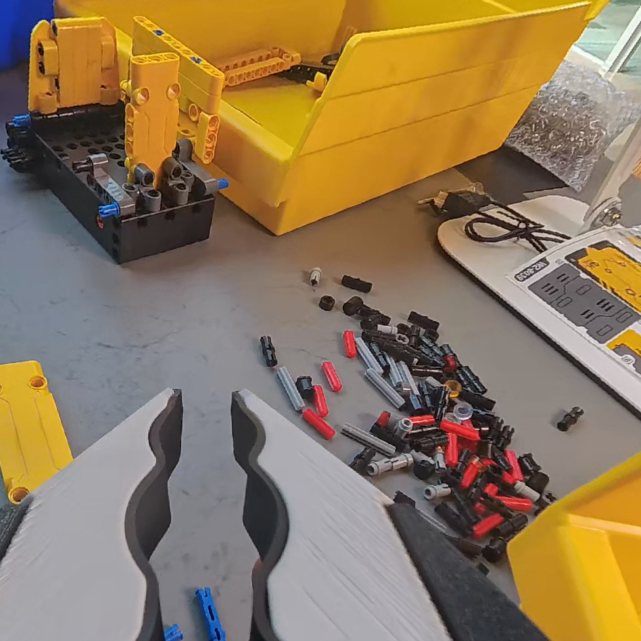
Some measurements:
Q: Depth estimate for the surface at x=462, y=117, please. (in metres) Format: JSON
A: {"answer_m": 0.410}
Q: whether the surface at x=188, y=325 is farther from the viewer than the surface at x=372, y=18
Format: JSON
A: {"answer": false}
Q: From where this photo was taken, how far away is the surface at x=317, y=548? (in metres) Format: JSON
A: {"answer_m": 0.081}
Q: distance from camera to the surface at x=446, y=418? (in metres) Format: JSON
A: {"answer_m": 0.255}
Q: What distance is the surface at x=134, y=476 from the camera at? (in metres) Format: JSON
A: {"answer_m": 0.092}
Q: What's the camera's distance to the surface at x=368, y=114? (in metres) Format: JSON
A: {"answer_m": 0.314}
